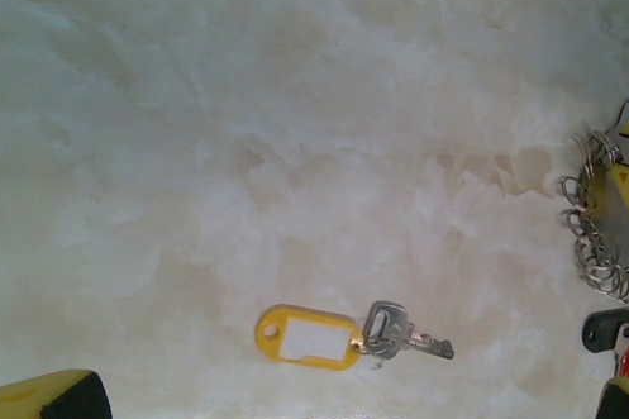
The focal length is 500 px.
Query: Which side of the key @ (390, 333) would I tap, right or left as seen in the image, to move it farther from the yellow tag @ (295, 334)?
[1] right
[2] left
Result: 2
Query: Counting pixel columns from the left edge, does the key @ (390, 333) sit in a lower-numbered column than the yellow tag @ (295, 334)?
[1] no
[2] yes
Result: 1
